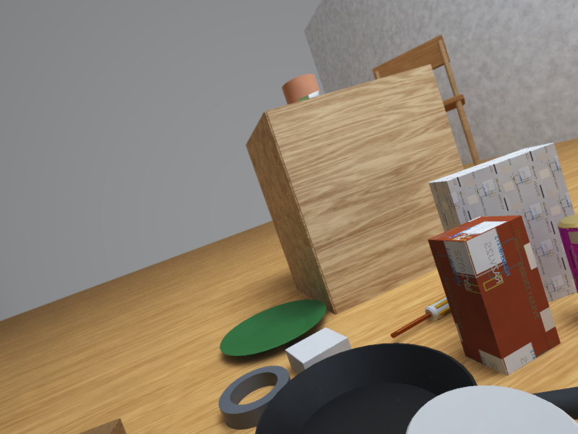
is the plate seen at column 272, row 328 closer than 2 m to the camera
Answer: yes
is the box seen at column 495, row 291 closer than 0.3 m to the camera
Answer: no
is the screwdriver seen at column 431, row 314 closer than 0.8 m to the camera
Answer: yes
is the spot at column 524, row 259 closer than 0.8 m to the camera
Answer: yes
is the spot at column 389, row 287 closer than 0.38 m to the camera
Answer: no
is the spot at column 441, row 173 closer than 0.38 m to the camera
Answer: no
